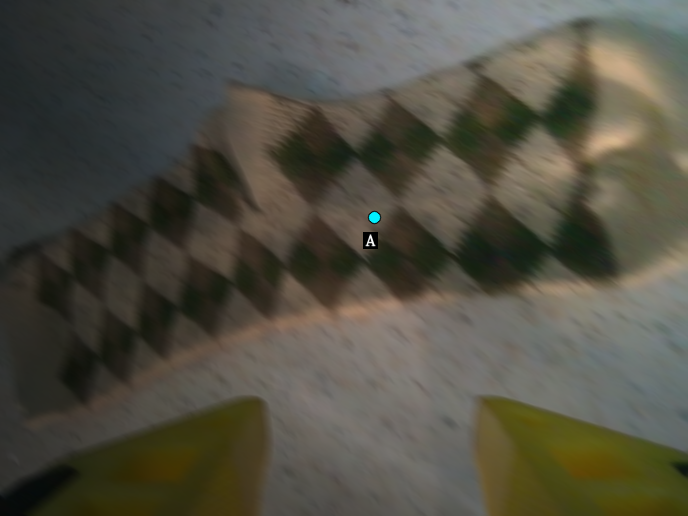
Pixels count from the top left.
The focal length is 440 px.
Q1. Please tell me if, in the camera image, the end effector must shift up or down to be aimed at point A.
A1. up

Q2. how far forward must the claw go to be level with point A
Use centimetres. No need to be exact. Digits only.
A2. 8

